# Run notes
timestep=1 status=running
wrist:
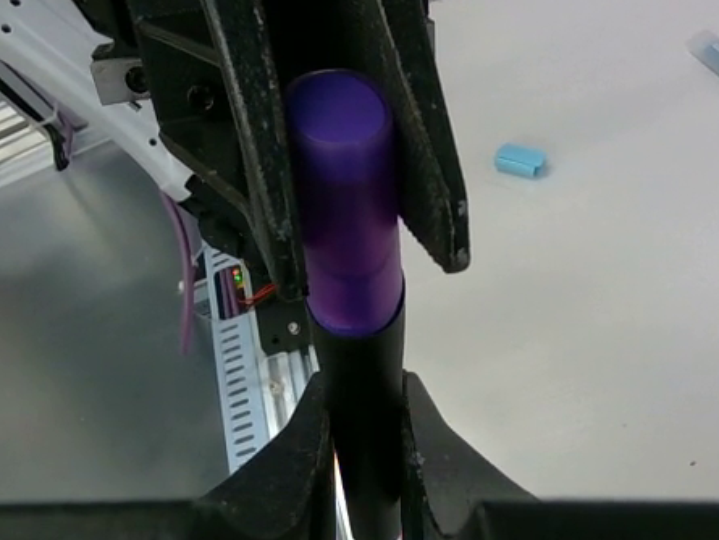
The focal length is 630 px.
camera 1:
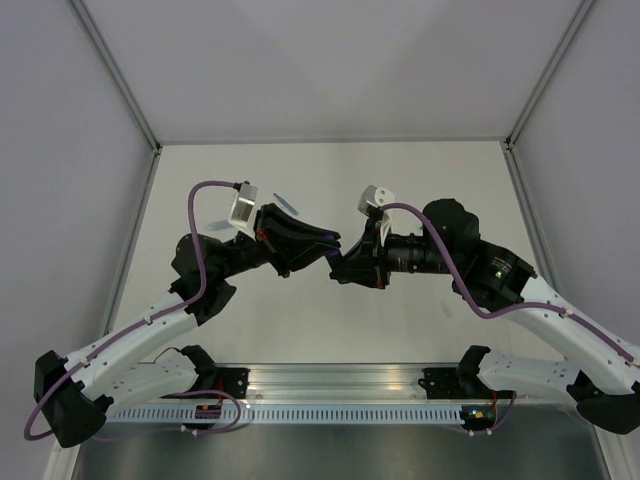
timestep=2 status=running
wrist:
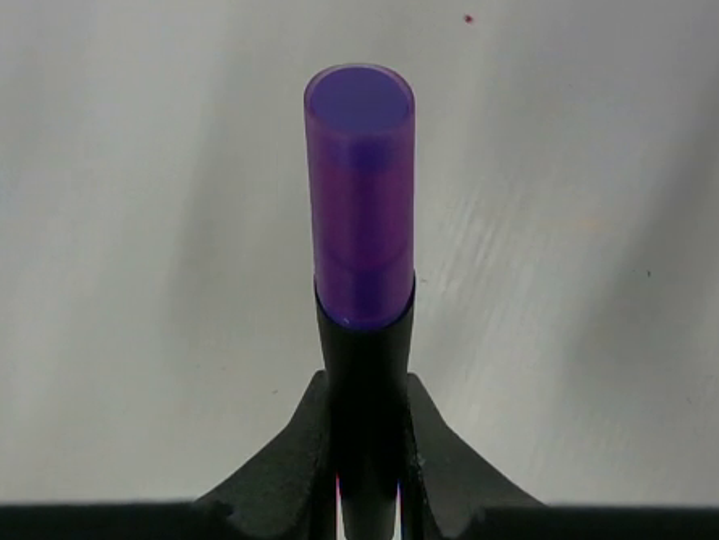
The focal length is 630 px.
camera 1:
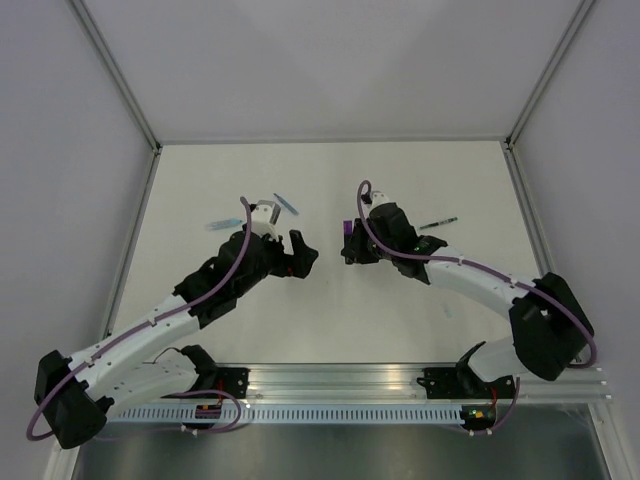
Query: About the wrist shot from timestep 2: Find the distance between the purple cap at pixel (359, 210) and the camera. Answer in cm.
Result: 8.5cm
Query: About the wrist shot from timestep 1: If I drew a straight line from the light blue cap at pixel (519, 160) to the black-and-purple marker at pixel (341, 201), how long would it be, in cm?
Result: 50.0cm
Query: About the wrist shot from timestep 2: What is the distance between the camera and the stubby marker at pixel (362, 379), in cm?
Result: 10.6cm
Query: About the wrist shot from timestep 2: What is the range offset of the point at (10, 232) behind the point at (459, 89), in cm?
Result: 12.7cm
